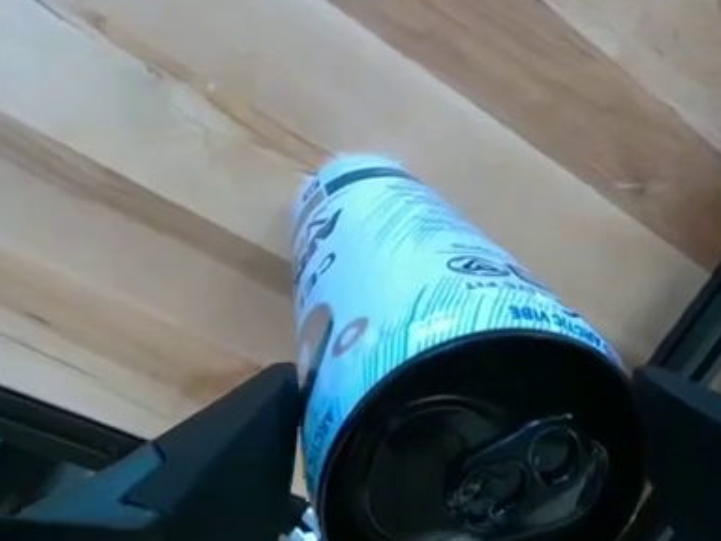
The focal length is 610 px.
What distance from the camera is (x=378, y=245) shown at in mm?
127

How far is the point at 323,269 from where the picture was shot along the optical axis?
0.441 feet

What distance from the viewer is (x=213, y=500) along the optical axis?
2.76 inches

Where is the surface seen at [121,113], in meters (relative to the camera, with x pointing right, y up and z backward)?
(-0.080, 0.053, -0.215)

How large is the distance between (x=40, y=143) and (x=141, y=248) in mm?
47

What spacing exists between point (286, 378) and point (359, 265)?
30 mm

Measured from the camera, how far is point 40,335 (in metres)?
0.238

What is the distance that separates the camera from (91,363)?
24.4 cm

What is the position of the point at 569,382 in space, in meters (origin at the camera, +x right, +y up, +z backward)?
(0.033, -0.018, -0.093)

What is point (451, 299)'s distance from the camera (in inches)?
3.71

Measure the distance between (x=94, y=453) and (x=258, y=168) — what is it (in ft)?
0.434

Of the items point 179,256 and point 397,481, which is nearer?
point 397,481

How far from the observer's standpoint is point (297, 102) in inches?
8.67

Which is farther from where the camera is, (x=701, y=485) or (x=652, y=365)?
(x=652, y=365)

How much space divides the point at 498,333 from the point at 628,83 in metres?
0.188

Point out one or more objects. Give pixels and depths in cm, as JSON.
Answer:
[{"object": "white can", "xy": [440, 387], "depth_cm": 9.1}]

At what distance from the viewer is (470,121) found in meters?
0.229

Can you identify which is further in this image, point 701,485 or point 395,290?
point 395,290
